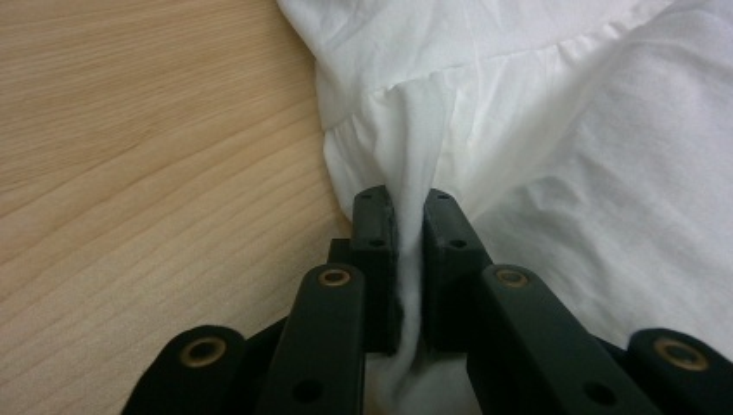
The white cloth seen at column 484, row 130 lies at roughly 145 millimetres from the camera.
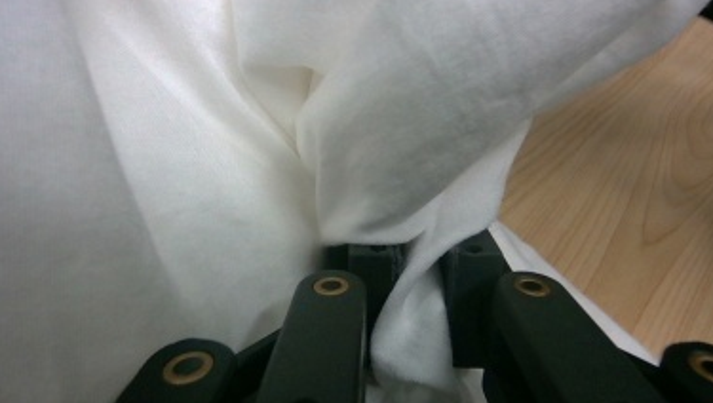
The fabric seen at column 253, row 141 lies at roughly 123 millimetres from the camera.
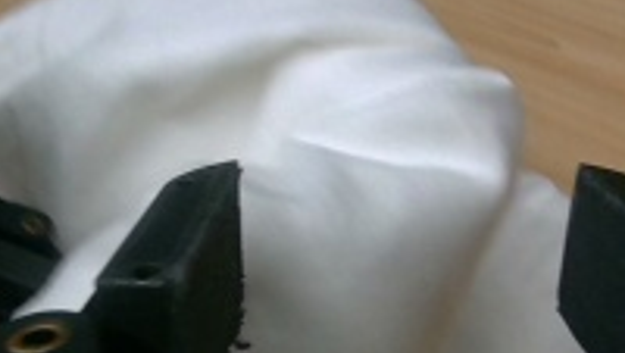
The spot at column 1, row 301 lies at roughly 171 millimetres from the camera.
